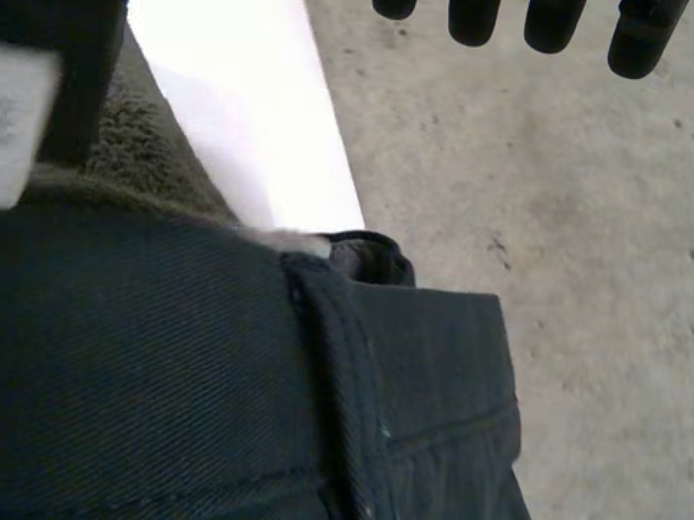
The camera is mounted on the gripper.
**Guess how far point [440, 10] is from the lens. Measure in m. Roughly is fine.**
0.47 metres

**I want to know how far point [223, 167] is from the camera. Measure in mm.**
295 millimetres

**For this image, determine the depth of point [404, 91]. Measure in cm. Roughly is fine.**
49 centimetres

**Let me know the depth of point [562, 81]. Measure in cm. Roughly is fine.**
44 centimetres

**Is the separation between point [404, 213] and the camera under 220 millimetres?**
No

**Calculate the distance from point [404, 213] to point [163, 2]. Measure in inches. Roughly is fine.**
11 inches

